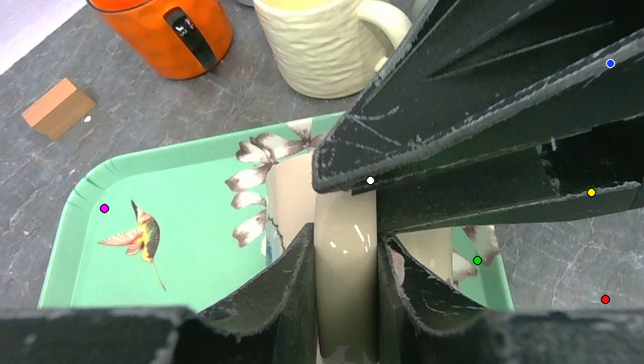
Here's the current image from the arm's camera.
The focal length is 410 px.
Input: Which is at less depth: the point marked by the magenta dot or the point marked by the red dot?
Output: point marked by the red dot
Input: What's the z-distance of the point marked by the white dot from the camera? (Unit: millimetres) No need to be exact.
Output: 106
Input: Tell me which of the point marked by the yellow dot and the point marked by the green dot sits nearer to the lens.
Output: point marked by the yellow dot
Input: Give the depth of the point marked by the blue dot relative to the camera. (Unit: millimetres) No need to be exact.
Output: 68
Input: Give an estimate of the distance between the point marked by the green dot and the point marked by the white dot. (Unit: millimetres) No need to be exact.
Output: 164
